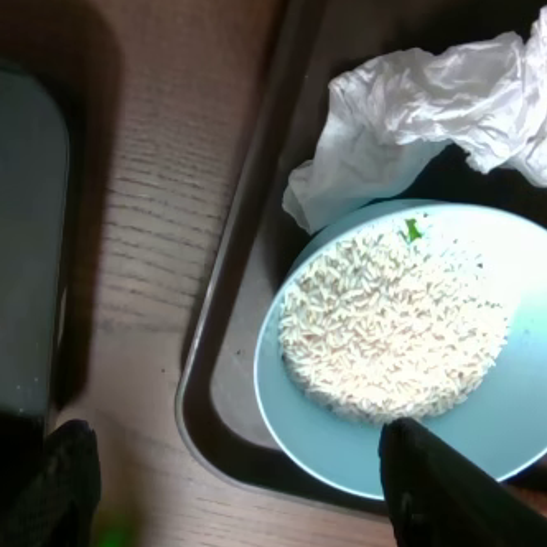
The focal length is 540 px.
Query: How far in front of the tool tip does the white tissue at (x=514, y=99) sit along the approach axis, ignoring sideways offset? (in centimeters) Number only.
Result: 9.4
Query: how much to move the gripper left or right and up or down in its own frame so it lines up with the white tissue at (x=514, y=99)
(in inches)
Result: right 3.3 / up 1.8
